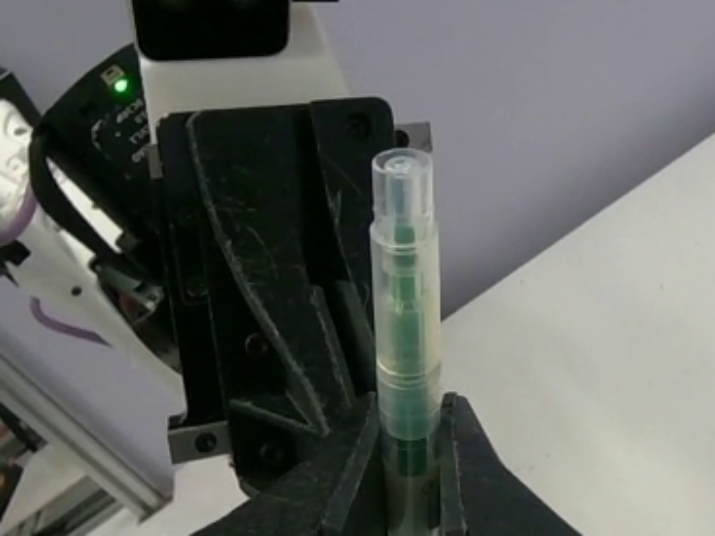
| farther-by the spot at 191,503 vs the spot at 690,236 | 15.6cm. |
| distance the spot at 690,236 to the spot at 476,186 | 23.2cm. |
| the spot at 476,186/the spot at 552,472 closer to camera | The spot at 552,472. |
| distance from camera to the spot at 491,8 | 74.0cm. |
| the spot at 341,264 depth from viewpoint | 18.9cm. |
